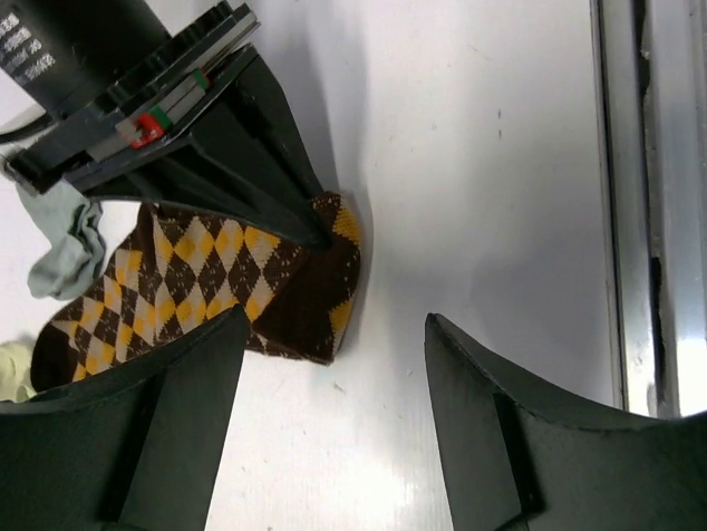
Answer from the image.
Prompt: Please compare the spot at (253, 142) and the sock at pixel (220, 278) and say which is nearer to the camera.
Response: The spot at (253, 142), I think.

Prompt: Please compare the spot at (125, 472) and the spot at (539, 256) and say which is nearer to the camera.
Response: The spot at (125, 472), I think.

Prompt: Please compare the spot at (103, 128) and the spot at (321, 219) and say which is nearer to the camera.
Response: The spot at (103, 128), I think.

